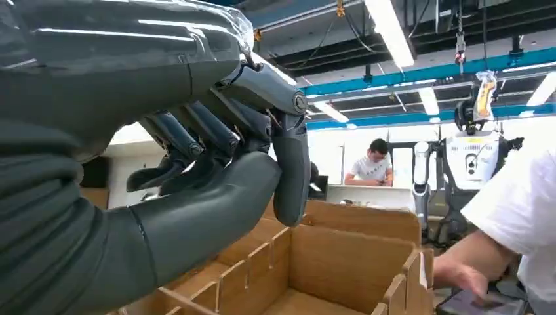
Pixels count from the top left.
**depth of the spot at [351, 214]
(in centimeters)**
about 22.6 cm

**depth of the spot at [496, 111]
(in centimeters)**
about 412.1 cm

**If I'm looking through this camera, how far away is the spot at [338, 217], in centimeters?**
about 23.3 cm

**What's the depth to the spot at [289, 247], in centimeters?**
about 24.3 cm

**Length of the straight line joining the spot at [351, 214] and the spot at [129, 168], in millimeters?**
about 888 mm

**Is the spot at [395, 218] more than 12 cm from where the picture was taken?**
yes

